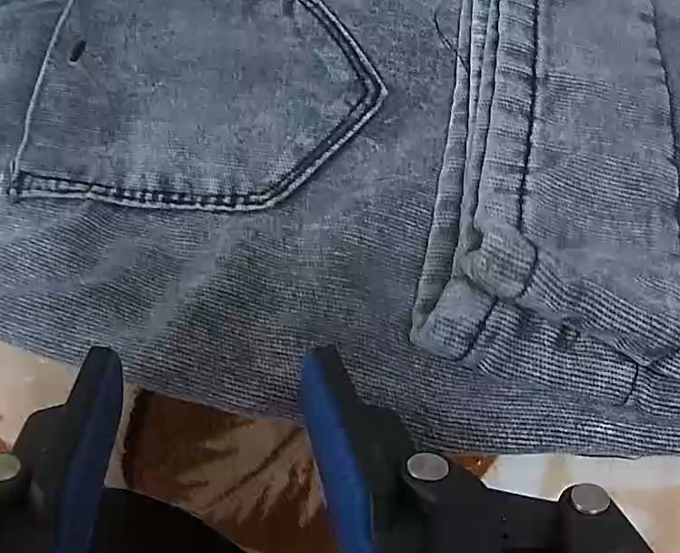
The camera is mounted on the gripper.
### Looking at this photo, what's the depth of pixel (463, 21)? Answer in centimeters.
20.2 cm

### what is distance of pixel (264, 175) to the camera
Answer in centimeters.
18.5 cm

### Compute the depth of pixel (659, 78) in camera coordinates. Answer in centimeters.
17.2 cm

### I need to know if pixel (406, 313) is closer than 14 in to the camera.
Yes

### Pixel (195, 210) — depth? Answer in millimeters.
182 mm

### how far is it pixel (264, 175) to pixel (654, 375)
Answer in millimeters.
140 mm

